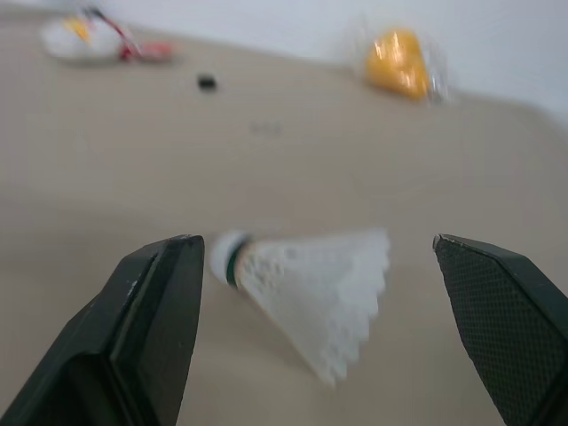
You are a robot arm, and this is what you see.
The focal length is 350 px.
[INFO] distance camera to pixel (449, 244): 95 mm
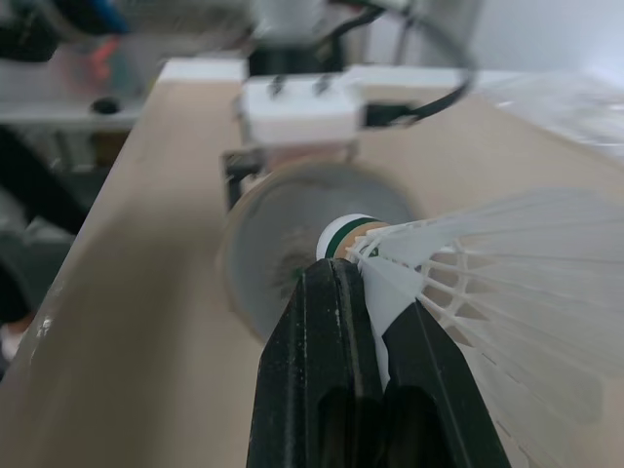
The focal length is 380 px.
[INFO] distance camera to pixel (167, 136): 393 mm
